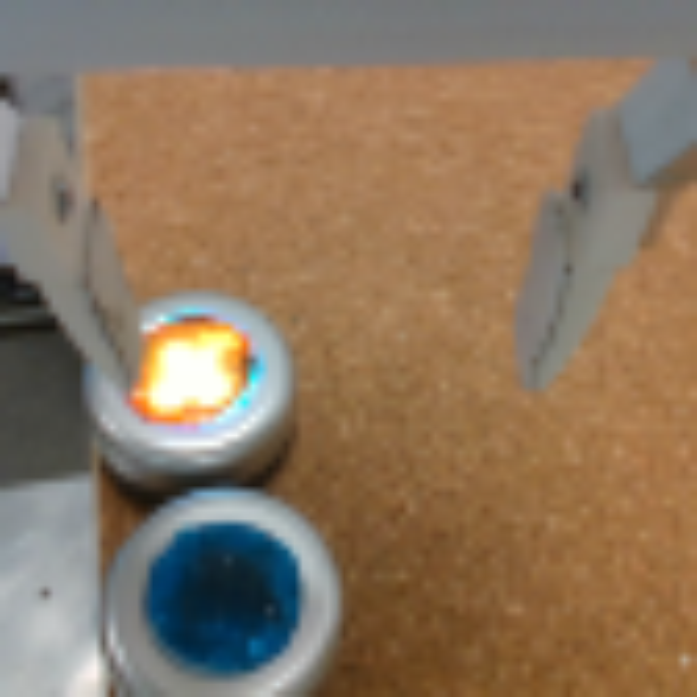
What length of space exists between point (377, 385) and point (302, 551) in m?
0.092

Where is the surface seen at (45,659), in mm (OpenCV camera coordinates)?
(-238, 238, 678)

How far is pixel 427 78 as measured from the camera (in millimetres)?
424

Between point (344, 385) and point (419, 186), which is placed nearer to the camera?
point (344, 385)

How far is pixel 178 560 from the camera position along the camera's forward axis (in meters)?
0.243

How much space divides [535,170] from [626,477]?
5.95 inches

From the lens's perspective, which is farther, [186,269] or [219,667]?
[186,269]

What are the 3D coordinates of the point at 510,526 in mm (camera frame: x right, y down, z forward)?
(53, 61, 300)

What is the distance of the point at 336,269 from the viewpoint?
14.03 inches

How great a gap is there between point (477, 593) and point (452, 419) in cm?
6.5

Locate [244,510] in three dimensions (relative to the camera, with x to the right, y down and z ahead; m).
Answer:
(-0.033, 0.047, 0.254)

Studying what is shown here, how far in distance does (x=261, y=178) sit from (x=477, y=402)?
139mm

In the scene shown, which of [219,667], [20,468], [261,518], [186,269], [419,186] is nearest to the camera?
[219,667]

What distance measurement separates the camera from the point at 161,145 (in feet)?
1.265

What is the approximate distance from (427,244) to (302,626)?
0.182 meters

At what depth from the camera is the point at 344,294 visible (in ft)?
1.148

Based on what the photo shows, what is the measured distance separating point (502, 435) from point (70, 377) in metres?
1.637

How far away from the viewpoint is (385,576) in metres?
0.288

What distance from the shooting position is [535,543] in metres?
0.298

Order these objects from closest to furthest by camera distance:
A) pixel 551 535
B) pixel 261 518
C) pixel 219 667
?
1. pixel 219 667
2. pixel 261 518
3. pixel 551 535

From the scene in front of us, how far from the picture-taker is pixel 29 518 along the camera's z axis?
73.8 centimetres

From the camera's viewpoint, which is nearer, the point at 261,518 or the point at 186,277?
the point at 261,518

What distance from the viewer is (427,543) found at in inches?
11.61
